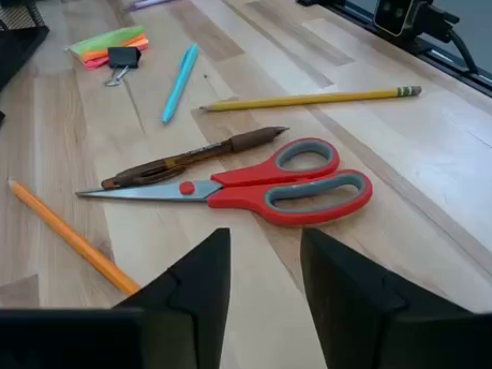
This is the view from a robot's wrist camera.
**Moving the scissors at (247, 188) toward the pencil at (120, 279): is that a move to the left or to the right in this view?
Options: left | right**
left

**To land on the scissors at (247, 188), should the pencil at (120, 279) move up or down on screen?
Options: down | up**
up

